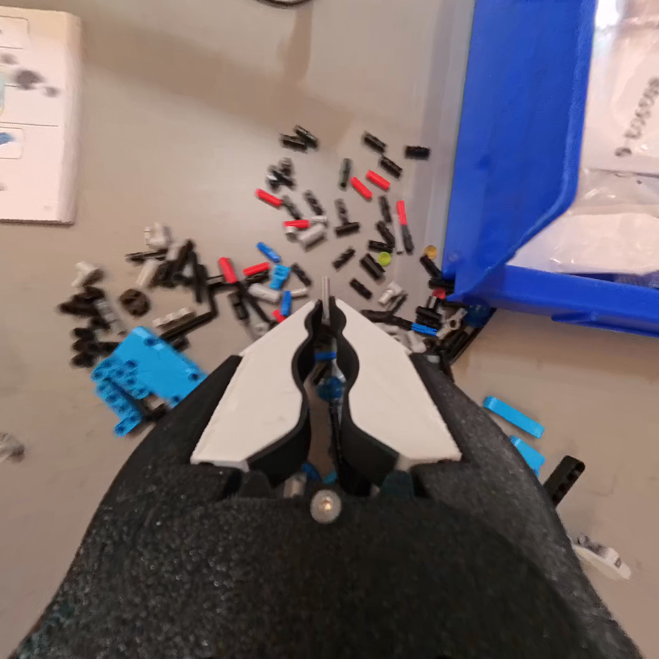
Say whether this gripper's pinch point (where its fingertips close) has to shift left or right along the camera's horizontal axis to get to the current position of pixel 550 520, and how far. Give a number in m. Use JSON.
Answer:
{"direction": "right", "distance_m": 0.043}

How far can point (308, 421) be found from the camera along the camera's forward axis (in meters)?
0.077

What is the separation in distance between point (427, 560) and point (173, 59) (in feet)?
0.867

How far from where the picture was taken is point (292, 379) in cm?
8.5

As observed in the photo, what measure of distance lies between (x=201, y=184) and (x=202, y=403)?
5.88 inches

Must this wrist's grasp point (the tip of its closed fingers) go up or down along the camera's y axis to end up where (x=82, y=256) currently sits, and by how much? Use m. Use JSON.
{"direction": "up", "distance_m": 0.028}

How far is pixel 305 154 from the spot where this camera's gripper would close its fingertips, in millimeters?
98

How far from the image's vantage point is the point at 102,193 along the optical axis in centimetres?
16.5

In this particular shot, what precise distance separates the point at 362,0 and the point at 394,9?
22 mm

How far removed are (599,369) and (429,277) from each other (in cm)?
12.8

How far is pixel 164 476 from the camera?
60 mm

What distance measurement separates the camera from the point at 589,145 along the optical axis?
0.399 feet

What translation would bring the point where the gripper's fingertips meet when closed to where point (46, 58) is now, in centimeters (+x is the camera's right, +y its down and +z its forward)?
(-16.6, -14.5, 1.1)

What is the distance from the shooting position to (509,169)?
4.20 inches

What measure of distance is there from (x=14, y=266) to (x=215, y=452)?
0.637 feet

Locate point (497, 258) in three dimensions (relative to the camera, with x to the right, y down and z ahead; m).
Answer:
(0.065, -0.027, 0.106)

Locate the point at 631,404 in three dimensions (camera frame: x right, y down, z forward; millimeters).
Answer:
(198, 49, 182)

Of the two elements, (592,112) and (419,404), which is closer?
(419,404)

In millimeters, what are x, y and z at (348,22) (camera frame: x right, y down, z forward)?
(13, -198, 179)

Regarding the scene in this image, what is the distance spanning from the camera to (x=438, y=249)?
178 mm

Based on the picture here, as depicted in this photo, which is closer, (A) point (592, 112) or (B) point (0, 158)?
(A) point (592, 112)

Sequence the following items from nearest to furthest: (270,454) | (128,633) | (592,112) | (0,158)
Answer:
1. (128,633)
2. (270,454)
3. (592,112)
4. (0,158)

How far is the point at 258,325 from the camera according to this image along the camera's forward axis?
16.3 cm

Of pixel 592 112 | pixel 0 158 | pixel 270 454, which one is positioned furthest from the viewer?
pixel 0 158

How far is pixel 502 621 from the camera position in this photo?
0.039m

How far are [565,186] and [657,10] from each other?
0.115 metres

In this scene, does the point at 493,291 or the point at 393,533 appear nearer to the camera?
the point at 393,533
